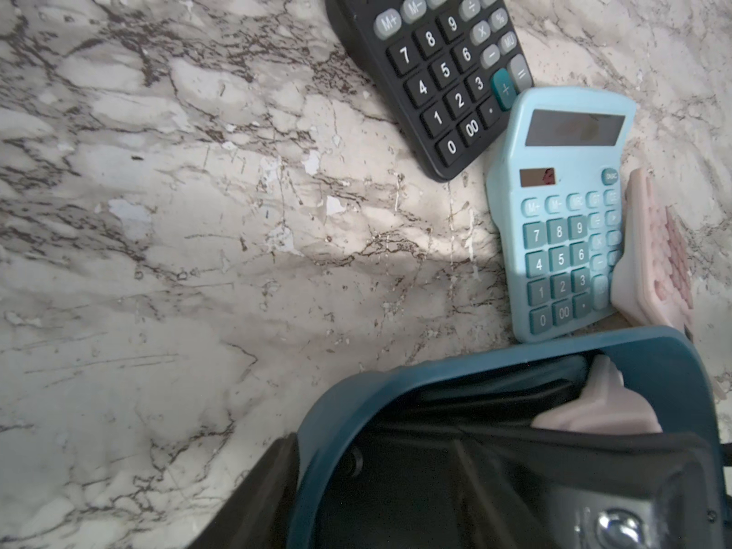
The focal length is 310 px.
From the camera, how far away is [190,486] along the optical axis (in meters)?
0.127

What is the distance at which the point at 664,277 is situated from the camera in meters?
0.214

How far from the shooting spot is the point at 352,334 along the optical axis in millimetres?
161

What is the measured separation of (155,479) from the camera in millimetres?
123

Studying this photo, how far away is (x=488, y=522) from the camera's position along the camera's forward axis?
0.061 m

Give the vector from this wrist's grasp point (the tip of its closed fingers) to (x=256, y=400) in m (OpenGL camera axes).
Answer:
(-0.052, -0.002, -0.046)

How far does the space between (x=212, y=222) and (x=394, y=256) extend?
0.093m

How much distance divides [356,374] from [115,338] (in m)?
0.102

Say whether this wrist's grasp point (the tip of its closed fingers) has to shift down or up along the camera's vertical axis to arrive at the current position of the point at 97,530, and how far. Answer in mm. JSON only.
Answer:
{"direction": "down", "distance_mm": 36}

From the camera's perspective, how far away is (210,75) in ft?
0.479

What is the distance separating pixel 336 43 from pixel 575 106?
14.3cm

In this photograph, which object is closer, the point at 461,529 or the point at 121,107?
the point at 461,529

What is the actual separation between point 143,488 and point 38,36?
0.552 feet

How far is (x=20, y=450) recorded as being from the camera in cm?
10.9

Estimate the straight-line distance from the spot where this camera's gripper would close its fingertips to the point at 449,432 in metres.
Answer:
0.026

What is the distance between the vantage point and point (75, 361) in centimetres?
11.7

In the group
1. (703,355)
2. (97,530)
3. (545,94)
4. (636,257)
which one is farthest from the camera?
(703,355)

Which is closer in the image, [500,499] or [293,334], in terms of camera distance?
[500,499]

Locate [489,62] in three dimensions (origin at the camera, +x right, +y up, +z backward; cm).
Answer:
(7.8, 12.5, -19.4)

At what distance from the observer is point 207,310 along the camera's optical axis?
0.447ft

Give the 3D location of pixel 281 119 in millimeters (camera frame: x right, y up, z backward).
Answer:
(-42, 73, -157)

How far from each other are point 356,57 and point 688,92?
1.425 feet

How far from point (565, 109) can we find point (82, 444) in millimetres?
275

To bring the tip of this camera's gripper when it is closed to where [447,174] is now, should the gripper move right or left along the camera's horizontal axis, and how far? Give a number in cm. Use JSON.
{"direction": "right", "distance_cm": 4.6}

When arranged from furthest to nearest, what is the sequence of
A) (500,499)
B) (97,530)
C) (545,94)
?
(545,94) → (97,530) → (500,499)

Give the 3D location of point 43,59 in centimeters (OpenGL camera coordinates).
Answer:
(-12.4, 7.7, -12.3)
